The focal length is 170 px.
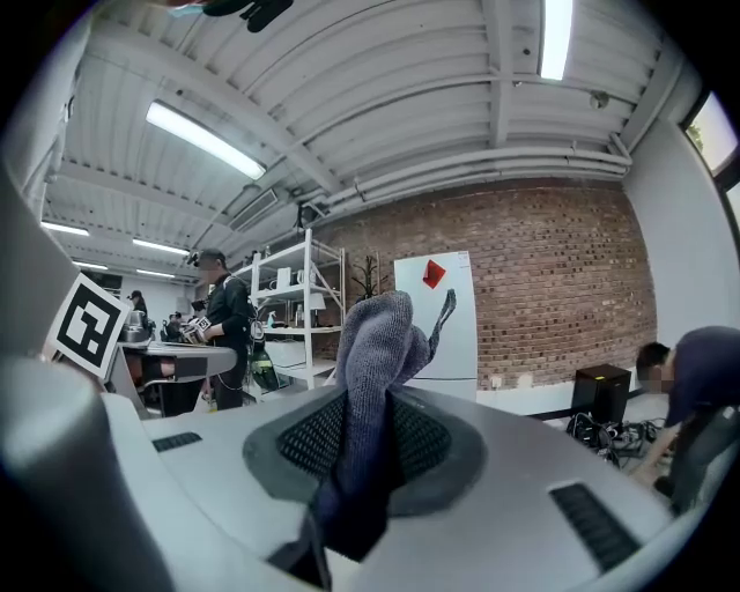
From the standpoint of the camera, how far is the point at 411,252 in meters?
1.82

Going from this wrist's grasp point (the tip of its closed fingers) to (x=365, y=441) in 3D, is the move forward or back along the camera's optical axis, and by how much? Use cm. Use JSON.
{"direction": "back", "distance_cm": 2.6}

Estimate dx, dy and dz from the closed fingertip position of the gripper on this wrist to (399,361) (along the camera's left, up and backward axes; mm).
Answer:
(-26, 15, 4)

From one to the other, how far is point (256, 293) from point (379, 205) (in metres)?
1.88

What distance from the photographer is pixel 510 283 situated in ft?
4.52

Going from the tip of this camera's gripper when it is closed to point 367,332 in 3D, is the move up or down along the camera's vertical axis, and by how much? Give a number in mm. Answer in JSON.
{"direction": "up", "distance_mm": 32}

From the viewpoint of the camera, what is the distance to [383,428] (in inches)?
3.28

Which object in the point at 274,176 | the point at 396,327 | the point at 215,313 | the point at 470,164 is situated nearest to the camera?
the point at 396,327

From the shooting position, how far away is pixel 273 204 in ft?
6.15

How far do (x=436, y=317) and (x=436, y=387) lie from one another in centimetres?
46.8

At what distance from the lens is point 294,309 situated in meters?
2.46

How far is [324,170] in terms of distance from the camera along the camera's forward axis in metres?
1.72

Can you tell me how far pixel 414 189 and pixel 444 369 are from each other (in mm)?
1758

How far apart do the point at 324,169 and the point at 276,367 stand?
7.445 feet

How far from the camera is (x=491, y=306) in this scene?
1439 mm

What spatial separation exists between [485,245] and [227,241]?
14.512ft

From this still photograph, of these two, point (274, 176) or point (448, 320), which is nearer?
point (448, 320)

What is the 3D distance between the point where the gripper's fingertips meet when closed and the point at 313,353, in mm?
2378

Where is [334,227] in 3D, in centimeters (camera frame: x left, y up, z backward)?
(47.5, 100.1, -231.4)

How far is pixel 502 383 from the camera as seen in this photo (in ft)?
4.32

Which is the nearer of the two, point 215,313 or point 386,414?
point 386,414

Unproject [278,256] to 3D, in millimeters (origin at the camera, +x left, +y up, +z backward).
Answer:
(1009, 477, -1793)

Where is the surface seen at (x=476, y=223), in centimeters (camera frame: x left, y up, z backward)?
(-110.5, 77.0, -154.5)

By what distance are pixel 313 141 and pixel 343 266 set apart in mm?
1422

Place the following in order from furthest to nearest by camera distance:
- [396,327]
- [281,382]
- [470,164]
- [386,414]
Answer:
[281,382], [470,164], [396,327], [386,414]

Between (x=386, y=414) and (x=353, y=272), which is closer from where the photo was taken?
(x=386, y=414)

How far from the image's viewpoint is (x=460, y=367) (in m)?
0.99
